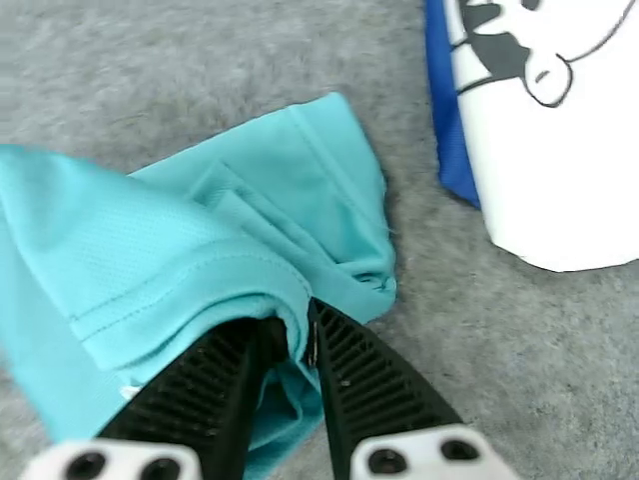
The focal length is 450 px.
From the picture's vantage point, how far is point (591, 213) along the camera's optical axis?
0.187 metres

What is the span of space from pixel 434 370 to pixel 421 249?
61mm

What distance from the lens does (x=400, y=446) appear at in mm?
75

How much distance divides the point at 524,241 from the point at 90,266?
0.175m

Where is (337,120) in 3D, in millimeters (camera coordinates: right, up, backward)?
(14, 54, -214)

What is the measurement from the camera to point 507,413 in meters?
0.232

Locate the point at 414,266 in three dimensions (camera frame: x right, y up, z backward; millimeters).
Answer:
(54, -16, -232)

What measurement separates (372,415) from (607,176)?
0.152 m

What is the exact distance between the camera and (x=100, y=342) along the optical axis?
0.133 metres

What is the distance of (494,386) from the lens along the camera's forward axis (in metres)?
0.232

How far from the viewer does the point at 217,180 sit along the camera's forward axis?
19.8 cm

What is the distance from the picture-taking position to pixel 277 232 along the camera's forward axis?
195 mm

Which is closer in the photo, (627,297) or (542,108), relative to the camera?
(542,108)

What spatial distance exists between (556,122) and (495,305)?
0.096 m

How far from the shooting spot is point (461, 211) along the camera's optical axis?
0.770 feet

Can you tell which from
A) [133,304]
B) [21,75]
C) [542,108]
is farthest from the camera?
[21,75]

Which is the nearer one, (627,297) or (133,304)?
(133,304)

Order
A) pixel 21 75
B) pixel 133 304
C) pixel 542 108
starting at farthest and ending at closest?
1. pixel 21 75
2. pixel 542 108
3. pixel 133 304

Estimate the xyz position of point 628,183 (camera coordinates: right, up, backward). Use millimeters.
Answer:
(125, 20, -178)

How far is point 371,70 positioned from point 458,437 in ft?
0.650

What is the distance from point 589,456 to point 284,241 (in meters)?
0.195

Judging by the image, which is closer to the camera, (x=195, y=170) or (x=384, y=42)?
(x=195, y=170)

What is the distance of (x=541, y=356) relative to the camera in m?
0.234
